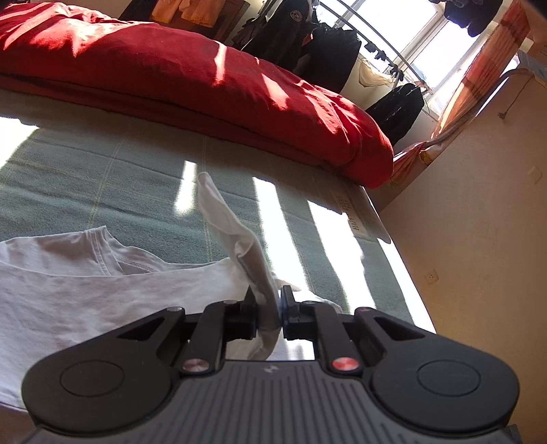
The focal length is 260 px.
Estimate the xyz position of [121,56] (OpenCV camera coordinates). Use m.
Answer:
(-0.303, -0.353, 0.358)

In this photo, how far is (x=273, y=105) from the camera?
21.36 inches

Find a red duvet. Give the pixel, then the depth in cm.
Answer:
(204, 81), 45.5 cm

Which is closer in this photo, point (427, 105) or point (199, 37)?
point (199, 37)

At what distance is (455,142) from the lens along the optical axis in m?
1.39

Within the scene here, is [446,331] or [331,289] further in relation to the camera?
[446,331]

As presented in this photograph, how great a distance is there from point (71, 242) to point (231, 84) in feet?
1.48

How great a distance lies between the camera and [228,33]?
4.140ft

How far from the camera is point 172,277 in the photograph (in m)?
0.27

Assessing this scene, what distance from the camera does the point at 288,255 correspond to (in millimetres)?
409

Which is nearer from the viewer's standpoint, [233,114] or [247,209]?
[247,209]

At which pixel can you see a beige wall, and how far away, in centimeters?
[479, 239], 118.1 centimeters

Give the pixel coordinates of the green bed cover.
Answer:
(102,178)

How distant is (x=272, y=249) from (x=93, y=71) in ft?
1.65

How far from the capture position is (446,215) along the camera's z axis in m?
1.41

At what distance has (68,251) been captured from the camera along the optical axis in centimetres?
21.1

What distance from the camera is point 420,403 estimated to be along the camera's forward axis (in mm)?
41

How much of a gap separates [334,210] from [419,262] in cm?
125.4

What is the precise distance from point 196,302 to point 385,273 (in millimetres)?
479

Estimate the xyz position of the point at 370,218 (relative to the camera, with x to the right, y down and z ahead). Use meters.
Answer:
(0.308, -0.039, 0.750)
